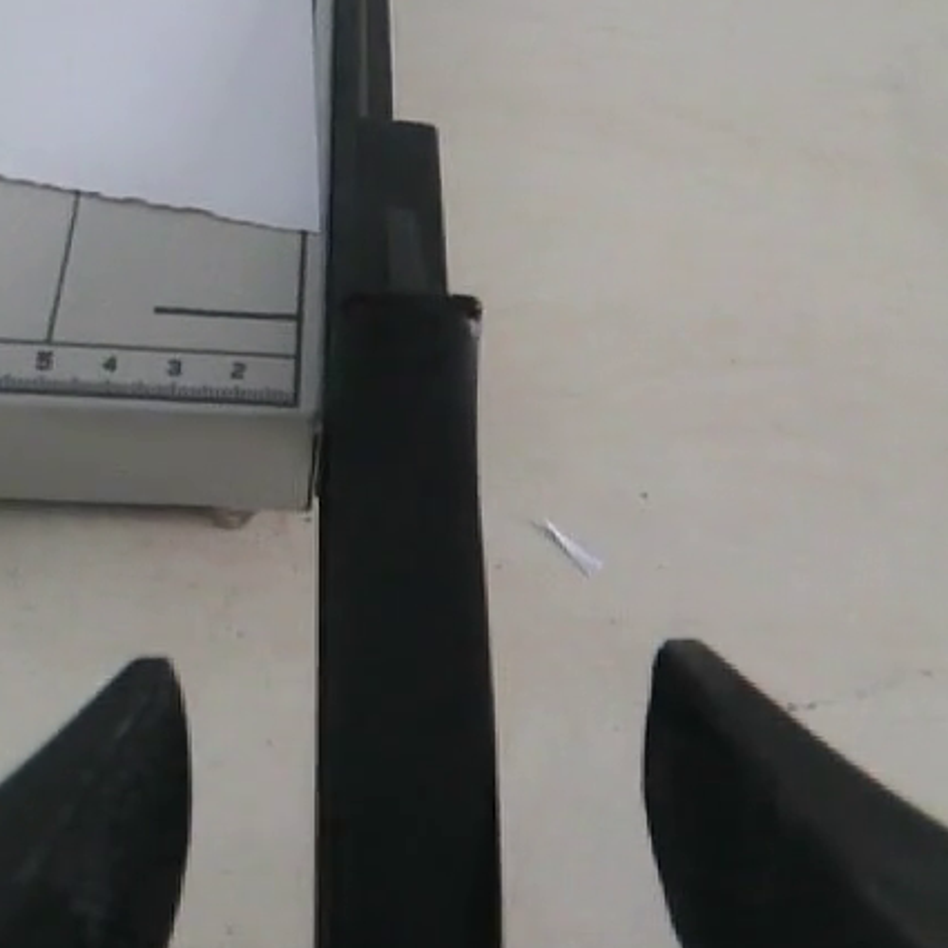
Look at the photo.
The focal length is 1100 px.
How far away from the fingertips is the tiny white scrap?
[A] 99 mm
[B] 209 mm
A
